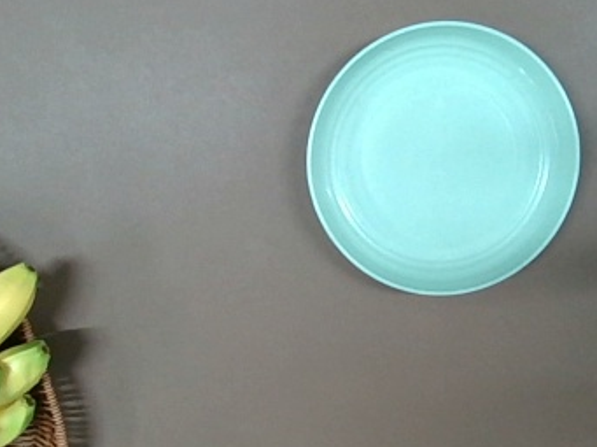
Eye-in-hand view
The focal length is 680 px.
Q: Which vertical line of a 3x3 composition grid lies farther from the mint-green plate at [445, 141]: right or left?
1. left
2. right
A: 1
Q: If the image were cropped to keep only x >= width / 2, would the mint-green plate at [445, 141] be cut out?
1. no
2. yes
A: 1
